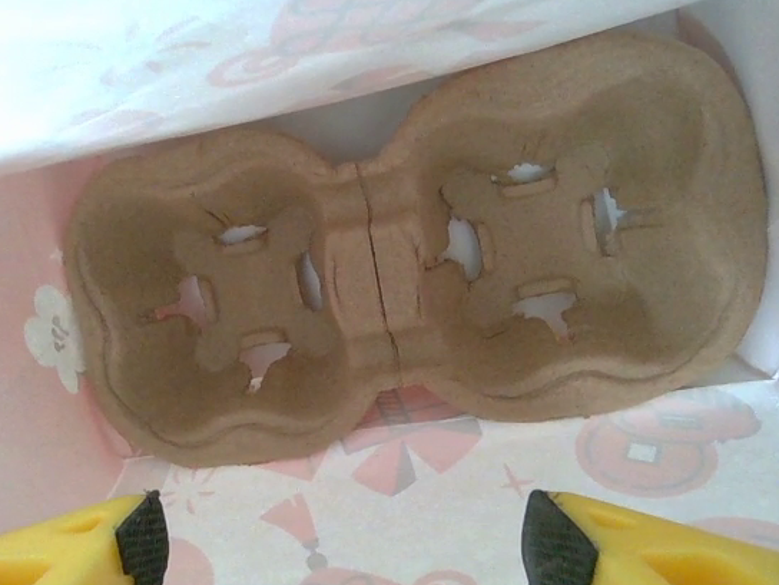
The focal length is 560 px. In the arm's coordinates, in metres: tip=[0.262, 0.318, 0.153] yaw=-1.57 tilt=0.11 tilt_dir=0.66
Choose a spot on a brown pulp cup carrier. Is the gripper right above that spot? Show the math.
Brown pulp cup carrier: at (387, 278)
Where the gripper would land: (360, 315)
Offset right in the picture ≈ 0.009 m
Offset up in the picture ≈ 0.012 m
Picture right, in the arm's axes = (cos(yaw), sin(yaw)) = (cos(-1.57), sin(-1.57)) = (0.001, -1.000)
Picture up, in the arm's axes = (-sin(yaw), cos(yaw)) = (1.000, 0.001)
Move = offset right · picture right + offset up · picture up = 0.009 · (0.001, -1.000) + 0.012 · (1.000, 0.001) = (0.012, -0.009) m
New position = tip + move = (0.262, 0.318) + (0.012, -0.009) = (0.274, 0.309) m
Distance to move = √(0.012² + (-0.009)²) = 0.015 m
Lined up (within 0.02 m)? 0.015 < 0.02, so yes
